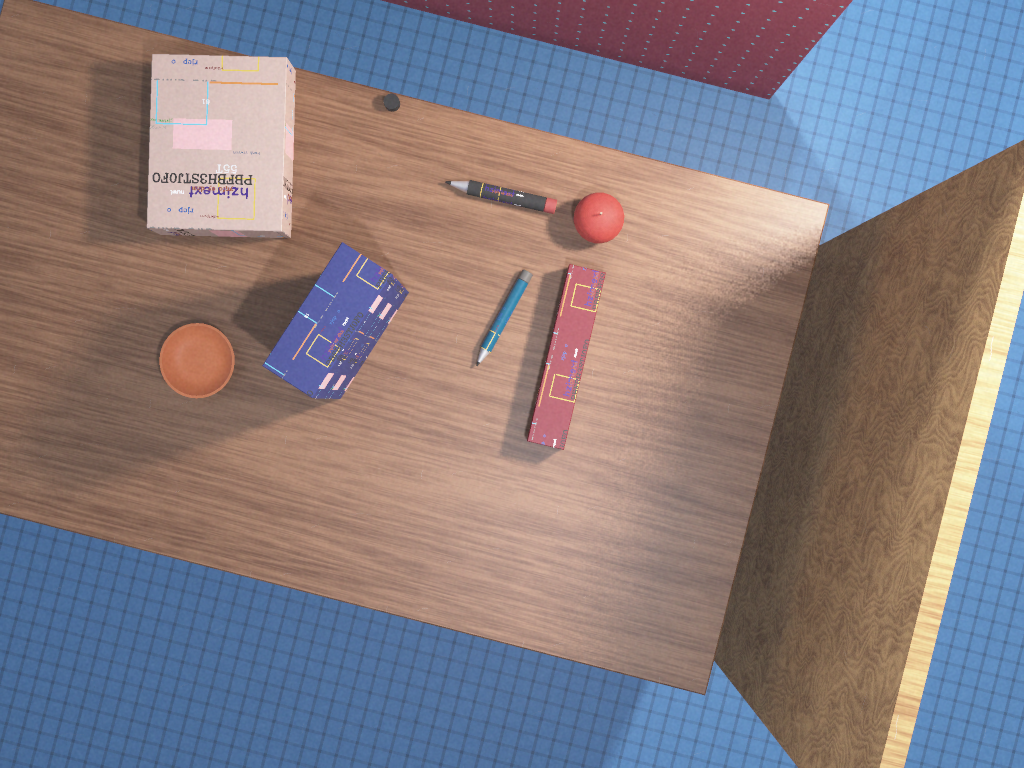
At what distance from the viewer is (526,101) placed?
2.221m

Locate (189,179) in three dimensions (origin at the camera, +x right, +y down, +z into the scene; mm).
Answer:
(-373, -237, 1384)

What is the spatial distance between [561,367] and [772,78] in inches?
37.51

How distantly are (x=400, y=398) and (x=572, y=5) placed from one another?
0.879 m

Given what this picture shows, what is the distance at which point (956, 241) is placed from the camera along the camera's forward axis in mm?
1166

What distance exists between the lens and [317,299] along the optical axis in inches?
48.62

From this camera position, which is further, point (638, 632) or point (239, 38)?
point (239, 38)

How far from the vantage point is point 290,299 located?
1.440 metres

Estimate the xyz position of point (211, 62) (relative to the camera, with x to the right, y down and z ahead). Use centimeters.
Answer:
(-34.8, -37.3, 138.6)

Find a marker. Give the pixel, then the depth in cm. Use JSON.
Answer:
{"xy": [506, 195], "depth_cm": 142.5}

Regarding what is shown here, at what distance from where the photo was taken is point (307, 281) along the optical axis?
1.441 meters

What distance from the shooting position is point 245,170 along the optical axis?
1384 mm

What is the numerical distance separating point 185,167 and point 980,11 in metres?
1.568

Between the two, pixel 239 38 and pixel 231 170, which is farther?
pixel 239 38

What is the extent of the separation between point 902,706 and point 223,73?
991 mm

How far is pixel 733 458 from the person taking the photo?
56.57 inches

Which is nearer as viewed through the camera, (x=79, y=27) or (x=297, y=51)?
(x=79, y=27)

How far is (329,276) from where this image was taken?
1.235 m
